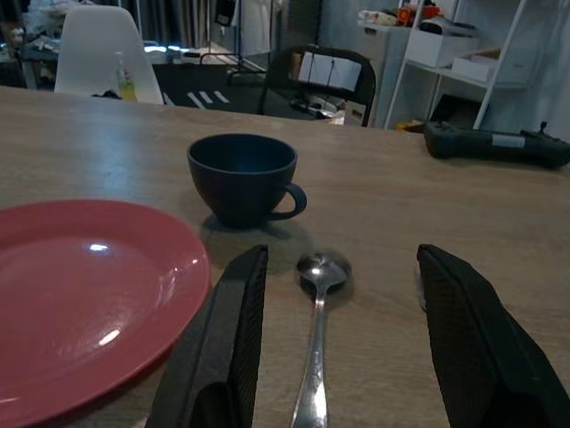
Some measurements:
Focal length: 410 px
The spot at pixel x=472, y=143 — depth?
(1) 0.563 m (2) 0.209 m (3) 0.924 m (4) 0.343 m
Answer:
1
The spoon at x=315, y=358 is how far from the camera?
(1) 0.429 m (2) 0.245 m
Answer:
2
Which is farther from the spot the photo was taken from, the spot at pixel x=311, y=167 or the spot at pixel x=327, y=337?
(1) the spot at pixel x=311, y=167 (2) the spot at pixel x=327, y=337
Answer:
1
Find the difference in distance from the camera, the spot at pixel x=554, y=235 versus the spot at pixel x=111, y=237.
(1) 0.054 m (2) 0.117 m (3) 0.171 m (4) 0.080 m
Answer:
4
Tell me the distance from the viewpoint to the spot at pixel x=371, y=373.
(1) 0.562 m (2) 0.245 m (3) 0.371 m (4) 0.161 m
Answer:
2
What's the z-distance of the spot at pixel x=360, y=427 from the camera?
(1) 0.457 m (2) 0.215 m
Answer:
2
